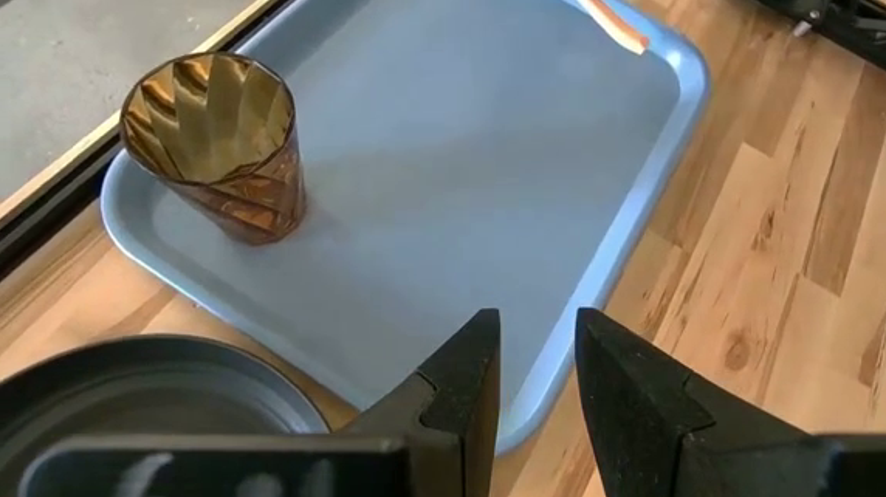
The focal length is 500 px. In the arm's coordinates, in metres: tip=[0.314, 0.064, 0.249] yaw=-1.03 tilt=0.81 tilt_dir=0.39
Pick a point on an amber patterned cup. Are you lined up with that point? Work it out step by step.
Amber patterned cup: pixel (206, 118)
Where the gripper would land if lowered vertically: (456, 437)
Offset right in the picture ≈ -0.171 m
Offset up in the picture ≈ 0.178 m
Picture right, in the arm's axes = (cos(yaw), sin(yaw)) = (cos(-1.03), sin(-1.03)) = (0.515, -0.857)
Picture up, in the arm's axes = (-sin(yaw), cos(yaw)) = (0.857, 0.515)
Move = offset right * picture right + offset up * picture up = -0.171 * (0.515, -0.857) + 0.178 * (0.857, 0.515) = (0.064, 0.238) m
New position = tip + move = (0.314, 0.064) + (0.064, 0.238) = (0.378, 0.302) m
Distance to move = sqrt(0.064^2 + 0.238^2) = 0.246 m
Lined up (within 0.02 m)? 0.246 >= 0.02, so no
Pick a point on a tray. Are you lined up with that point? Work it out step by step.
Tray: pixel (496, 132)
Where the gripper would land if lowered vertically: (456, 437)
Offset right in the picture ≈ 0.026 m
Offset up in the picture ≈ 0.251 m
Picture right, in the arm's axes = (cos(yaw), sin(yaw)) = (cos(-1.03), sin(-1.03)) = (0.515, -0.857)
Picture up, in the arm's axes = (-sin(yaw), cos(yaw)) = (0.857, 0.515)
Move = offset right * picture right + offset up * picture up = 0.026 * (0.515, -0.857) + 0.251 * (0.857, 0.515) = (0.228, 0.107) m
New position = tip + move = (0.314, 0.064) + (0.228, 0.107) = (0.542, 0.171) m
Distance to move = sqrt(0.228^2 + 0.107^2) = 0.252 m
Lined up (within 0.02 m)? 0.252 >= 0.02, so no
